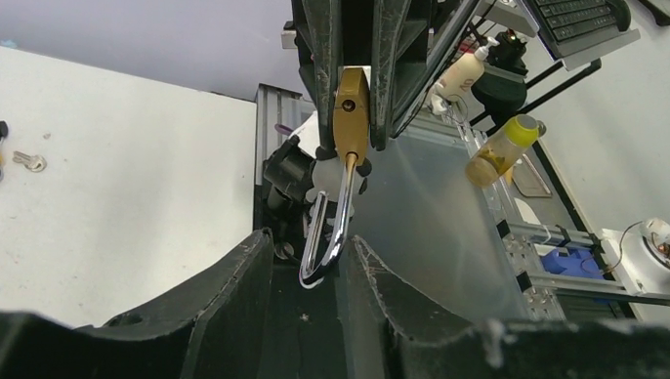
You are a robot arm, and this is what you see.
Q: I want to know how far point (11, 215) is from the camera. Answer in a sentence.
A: Point (11, 215) is at a depth of 527mm.
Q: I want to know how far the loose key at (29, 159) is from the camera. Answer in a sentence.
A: The loose key at (29, 159) is at a depth of 579mm.
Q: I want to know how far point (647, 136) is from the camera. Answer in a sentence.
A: Point (647, 136) is at a depth of 2139mm.
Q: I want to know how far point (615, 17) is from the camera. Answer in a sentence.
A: Point (615, 17) is at a depth of 805mm.
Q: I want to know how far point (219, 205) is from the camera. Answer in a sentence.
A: Point (219, 205) is at a depth of 659mm.
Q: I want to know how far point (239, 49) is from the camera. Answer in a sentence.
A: Point (239, 49) is at a depth of 792mm.
